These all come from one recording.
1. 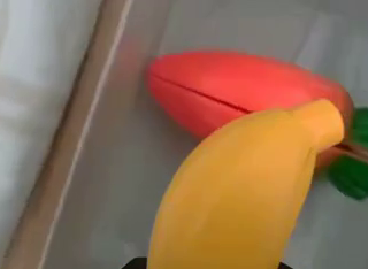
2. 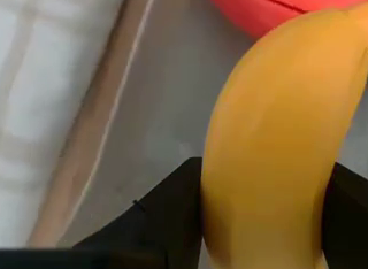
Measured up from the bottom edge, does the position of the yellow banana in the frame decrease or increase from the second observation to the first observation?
decrease
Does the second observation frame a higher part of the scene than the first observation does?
no
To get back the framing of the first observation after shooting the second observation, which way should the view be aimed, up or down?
up
